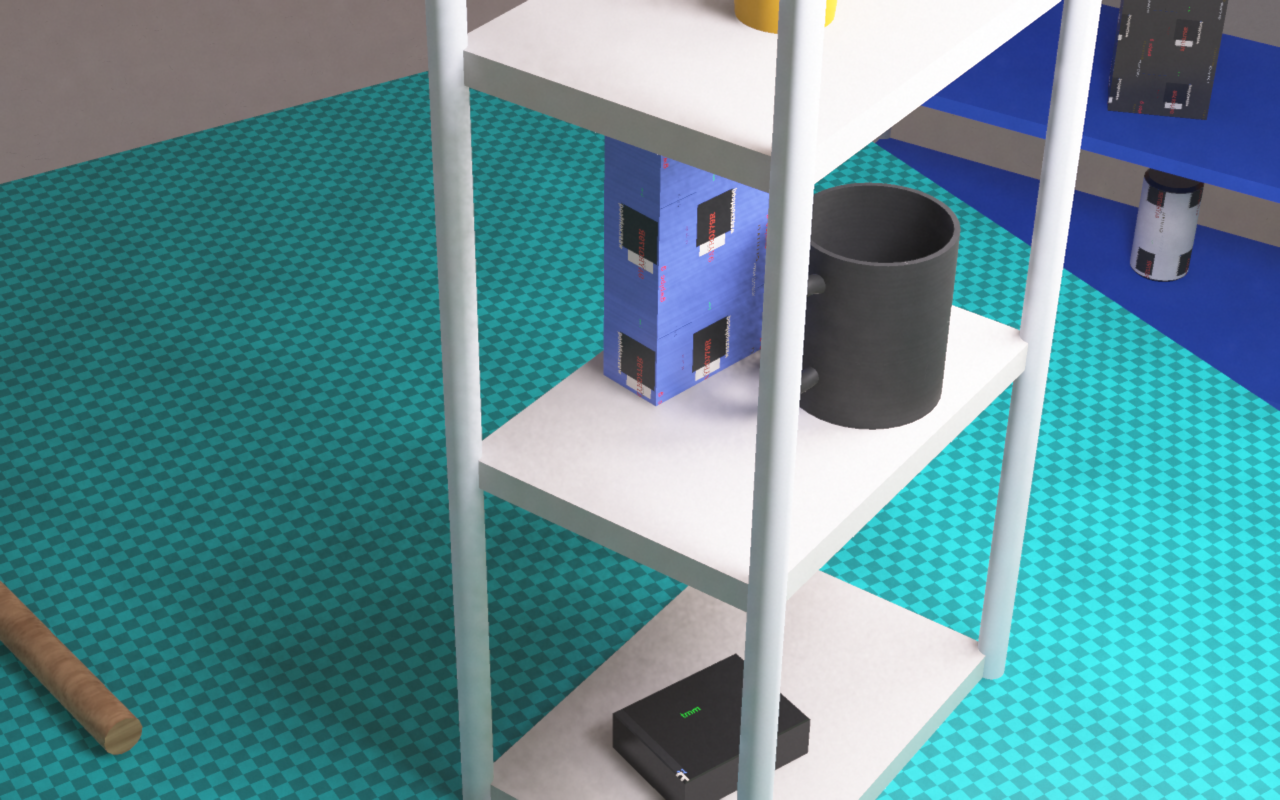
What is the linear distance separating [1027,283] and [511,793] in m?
0.40

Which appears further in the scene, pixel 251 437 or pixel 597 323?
pixel 597 323

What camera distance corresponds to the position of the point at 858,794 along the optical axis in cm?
123.1

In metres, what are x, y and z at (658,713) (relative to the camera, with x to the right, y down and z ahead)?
(0.011, 0.178, 1.242)

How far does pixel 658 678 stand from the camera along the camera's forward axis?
1308 mm

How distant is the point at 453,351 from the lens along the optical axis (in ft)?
3.48

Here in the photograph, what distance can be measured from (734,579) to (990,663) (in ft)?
1.15

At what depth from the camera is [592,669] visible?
133.9 centimetres

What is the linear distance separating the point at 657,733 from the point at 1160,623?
35.7cm

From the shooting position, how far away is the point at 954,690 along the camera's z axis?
4.272 feet

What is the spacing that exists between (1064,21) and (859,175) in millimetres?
761

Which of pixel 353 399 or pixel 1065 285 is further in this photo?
pixel 1065 285

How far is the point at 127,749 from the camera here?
1275 millimetres

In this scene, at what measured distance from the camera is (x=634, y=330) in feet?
3.71

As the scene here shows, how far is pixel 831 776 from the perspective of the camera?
1.24 metres

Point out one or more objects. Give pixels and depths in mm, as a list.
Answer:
- mug (877, 307): 1086 mm

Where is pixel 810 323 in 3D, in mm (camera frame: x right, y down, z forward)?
(87, -39, 1111)

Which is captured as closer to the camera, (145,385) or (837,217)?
(837,217)
